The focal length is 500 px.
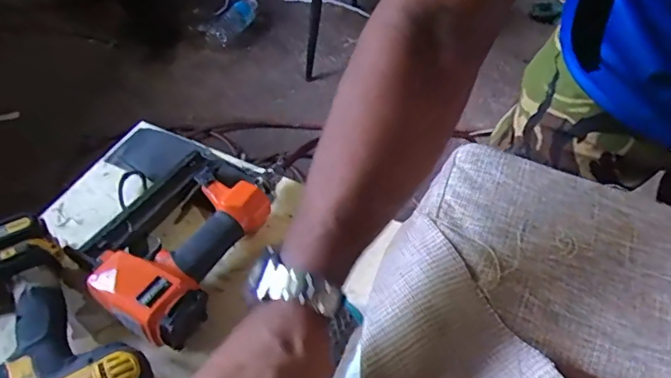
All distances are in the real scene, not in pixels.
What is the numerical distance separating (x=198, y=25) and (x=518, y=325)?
4.751 ft

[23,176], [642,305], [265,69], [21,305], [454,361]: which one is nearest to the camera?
[454,361]

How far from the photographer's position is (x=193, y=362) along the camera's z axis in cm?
48.6

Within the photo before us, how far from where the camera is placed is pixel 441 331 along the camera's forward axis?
15.11 inches

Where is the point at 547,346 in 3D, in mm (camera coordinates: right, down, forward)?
(164, 122, 390)

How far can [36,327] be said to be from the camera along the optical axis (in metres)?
0.451

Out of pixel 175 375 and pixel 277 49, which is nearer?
pixel 175 375

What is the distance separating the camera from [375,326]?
15.88 inches

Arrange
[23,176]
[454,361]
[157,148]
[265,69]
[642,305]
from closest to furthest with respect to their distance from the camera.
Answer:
[454,361] → [642,305] → [157,148] → [23,176] → [265,69]

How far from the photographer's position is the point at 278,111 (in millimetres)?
1377

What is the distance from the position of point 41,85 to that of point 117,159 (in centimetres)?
94.5

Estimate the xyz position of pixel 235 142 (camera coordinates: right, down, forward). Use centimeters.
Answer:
(-26.1, -12.0, 130.1)

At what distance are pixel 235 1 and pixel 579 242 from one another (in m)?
1.483

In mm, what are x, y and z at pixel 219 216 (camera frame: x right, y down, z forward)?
(-127, 30, 547)

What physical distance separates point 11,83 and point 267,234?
45.88 inches

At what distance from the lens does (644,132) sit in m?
0.469

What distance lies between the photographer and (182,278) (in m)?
0.480

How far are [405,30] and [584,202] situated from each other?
0.909 feet

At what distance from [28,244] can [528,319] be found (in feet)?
1.513

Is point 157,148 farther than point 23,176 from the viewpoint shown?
No

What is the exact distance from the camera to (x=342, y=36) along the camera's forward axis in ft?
5.191

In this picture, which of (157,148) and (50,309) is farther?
(157,148)

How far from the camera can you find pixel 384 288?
43.2cm
